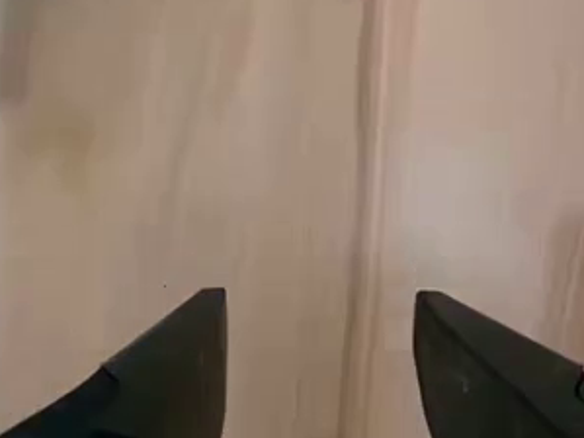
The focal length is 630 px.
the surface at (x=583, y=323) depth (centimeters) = 19.0
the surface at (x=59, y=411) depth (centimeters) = 6.3
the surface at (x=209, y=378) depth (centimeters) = 8.3
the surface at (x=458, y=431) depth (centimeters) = 8.7
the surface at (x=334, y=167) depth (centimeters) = 19.4
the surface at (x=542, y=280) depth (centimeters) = 19.1
